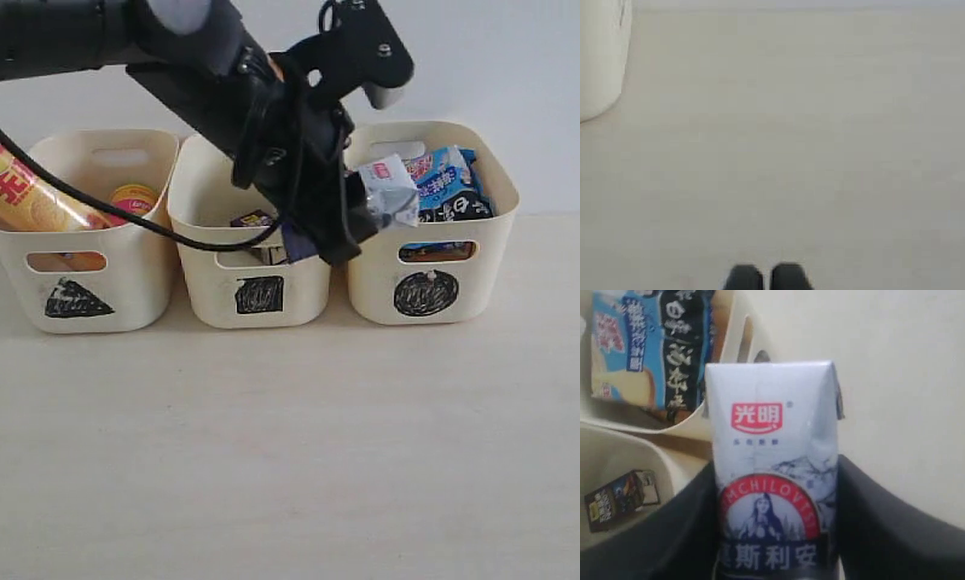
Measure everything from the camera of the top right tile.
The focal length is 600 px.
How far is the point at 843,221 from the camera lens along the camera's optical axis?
1.269 ft

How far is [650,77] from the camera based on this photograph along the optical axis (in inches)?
21.19

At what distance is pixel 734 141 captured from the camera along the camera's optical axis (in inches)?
18.04

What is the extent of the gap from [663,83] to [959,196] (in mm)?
272

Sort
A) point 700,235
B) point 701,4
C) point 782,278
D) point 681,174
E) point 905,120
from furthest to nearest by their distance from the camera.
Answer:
point 701,4, point 905,120, point 681,174, point 700,235, point 782,278

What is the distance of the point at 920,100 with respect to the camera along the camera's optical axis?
0.515 meters

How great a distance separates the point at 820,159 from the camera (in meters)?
0.441

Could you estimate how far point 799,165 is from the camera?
17.14 inches

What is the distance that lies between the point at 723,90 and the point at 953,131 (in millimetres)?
196

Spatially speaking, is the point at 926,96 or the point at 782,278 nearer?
the point at 782,278

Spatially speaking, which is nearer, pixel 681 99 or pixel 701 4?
pixel 681 99

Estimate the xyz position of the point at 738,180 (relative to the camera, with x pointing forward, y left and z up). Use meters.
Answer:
(0.420, 0.024, -0.025)

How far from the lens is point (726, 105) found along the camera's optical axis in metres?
0.503

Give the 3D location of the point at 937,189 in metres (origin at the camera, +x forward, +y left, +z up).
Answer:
(0.415, -0.115, -0.031)

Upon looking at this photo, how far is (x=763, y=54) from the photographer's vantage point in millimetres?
579

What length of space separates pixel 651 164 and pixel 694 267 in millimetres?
108

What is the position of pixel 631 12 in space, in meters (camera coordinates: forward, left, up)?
(0.621, 0.146, 0.137)

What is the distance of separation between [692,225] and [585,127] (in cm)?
14.5

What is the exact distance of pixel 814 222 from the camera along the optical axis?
0.385 meters

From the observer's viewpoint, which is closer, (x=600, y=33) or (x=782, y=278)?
(x=782, y=278)

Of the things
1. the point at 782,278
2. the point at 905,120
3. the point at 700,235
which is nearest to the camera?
the point at 782,278

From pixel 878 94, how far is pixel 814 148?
0.342 ft

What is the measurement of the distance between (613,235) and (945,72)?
34.2cm
